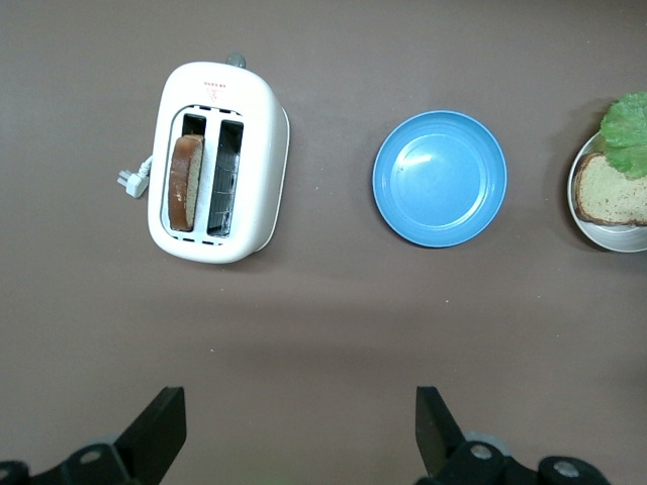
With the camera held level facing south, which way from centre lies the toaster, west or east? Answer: east
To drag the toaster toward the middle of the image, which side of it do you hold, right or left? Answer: right
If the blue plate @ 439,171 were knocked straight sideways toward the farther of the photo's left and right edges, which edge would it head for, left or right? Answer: left
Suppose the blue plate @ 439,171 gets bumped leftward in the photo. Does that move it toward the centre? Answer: yes
